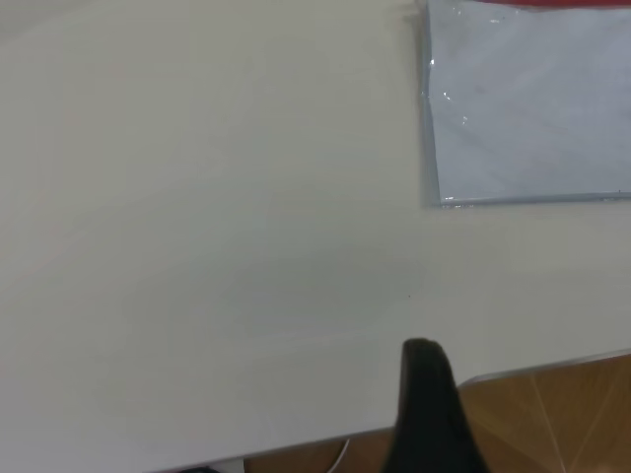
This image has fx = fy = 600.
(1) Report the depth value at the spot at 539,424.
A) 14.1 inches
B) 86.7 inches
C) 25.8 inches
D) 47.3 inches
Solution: D)
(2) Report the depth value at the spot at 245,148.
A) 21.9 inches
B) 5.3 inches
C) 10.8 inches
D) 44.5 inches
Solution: A)
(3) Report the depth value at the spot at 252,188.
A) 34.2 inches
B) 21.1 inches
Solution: B)
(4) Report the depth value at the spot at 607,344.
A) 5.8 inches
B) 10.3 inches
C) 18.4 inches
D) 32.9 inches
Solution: C)
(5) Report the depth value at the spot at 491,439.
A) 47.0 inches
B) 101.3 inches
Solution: A)
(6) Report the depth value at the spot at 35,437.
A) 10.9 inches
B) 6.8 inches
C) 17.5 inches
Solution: C)
